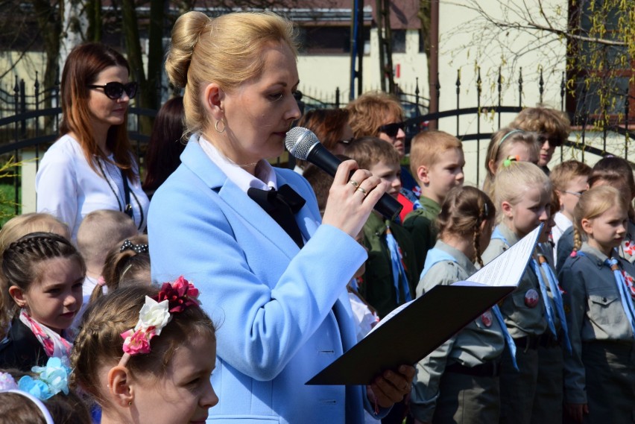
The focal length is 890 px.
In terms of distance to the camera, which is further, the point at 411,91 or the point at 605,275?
the point at 411,91

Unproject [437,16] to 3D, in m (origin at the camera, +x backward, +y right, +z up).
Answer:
(-11.03, 1.49, 2.43)

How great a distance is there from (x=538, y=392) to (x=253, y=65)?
3.33m

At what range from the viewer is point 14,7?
1709 centimetres

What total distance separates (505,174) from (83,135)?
237 cm

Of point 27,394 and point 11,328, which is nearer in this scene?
point 27,394

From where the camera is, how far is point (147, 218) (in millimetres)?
2424

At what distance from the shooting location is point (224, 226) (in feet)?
7.70

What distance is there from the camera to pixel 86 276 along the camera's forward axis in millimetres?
3955

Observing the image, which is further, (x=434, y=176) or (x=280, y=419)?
(x=434, y=176)

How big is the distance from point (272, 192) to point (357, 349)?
0.54 metres

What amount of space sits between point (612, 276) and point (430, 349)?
3.33m

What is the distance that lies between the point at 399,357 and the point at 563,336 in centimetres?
299

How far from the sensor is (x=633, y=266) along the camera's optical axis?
584 cm

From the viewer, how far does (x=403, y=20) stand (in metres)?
30.4

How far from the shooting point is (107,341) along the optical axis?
7.20 ft

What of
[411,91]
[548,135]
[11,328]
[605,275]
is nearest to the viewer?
[11,328]

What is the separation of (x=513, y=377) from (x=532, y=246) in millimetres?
2457

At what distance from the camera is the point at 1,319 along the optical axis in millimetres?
3408

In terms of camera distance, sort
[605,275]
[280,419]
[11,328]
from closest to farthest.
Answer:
1. [280,419]
2. [11,328]
3. [605,275]

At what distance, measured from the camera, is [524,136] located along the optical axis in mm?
6090

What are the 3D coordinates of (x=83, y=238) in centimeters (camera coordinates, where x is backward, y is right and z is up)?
(-407, -107, -12)

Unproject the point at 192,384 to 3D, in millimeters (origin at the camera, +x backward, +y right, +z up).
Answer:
(-2189, -307, -425)
